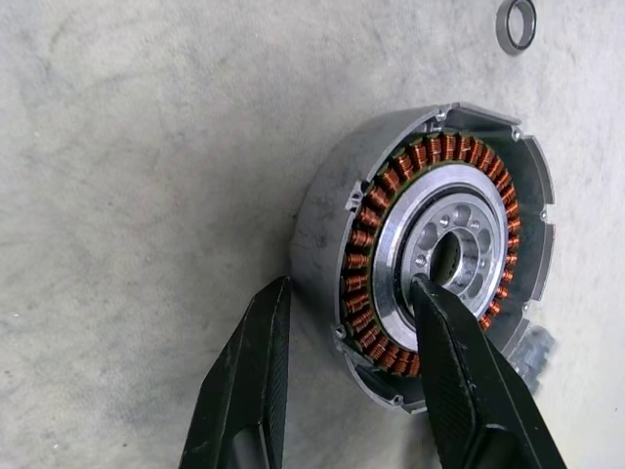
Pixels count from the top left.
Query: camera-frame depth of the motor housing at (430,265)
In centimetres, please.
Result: 11.0cm
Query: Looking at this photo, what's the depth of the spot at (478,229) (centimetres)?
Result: 11.0cm
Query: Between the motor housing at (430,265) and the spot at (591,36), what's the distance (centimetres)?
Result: 16.1cm
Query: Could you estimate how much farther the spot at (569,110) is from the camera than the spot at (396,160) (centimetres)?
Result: 8.1cm
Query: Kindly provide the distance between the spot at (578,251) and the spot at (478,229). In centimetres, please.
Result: 14.1cm
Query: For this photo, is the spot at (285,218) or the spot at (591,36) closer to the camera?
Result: the spot at (285,218)
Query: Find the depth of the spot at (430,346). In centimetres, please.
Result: 8.3cm
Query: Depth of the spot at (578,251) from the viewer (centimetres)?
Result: 20.9cm
